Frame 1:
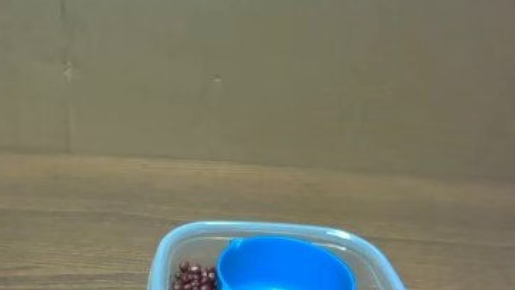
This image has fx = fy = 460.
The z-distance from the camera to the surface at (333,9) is 22.5 in.
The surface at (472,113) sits 25.0 in from the camera.
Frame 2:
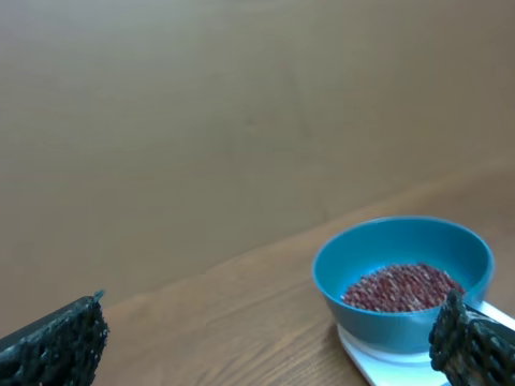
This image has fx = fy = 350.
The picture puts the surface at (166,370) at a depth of 16.5 in.
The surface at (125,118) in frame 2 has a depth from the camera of 21.8 in.
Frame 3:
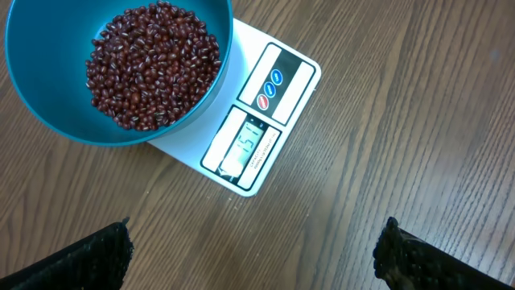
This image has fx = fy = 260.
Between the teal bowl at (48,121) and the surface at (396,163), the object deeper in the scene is the surface at (396,163).
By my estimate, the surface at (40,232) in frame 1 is 16.6 in from the camera.
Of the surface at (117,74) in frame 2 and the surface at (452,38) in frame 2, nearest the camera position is the surface at (117,74) in frame 2.
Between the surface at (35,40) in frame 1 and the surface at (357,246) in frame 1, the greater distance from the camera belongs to the surface at (35,40) in frame 1.
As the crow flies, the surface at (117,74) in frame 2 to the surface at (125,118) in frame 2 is 2.6 in.
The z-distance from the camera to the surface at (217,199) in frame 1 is 20.8 in.
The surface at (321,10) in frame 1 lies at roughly 22.5 in from the camera.
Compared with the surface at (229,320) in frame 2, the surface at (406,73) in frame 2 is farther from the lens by 7.8 in.
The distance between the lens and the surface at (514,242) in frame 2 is 18.1 in.
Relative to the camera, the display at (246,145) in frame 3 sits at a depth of 10.0 in.
